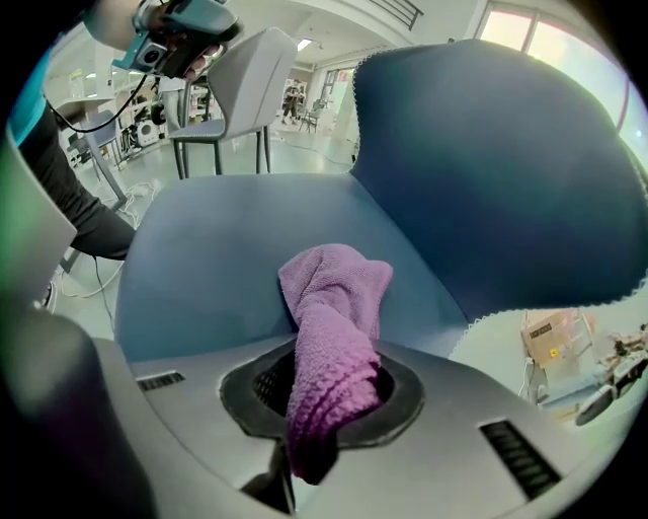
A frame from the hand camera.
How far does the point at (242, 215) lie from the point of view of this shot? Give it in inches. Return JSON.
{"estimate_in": 6.9}
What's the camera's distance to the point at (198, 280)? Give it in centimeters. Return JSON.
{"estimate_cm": 11.7}
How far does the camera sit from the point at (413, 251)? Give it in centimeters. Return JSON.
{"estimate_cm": 20.9}
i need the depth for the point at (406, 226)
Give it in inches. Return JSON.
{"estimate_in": 8.6}
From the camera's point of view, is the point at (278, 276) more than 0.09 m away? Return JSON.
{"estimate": true}
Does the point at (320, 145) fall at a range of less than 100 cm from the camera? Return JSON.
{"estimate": false}
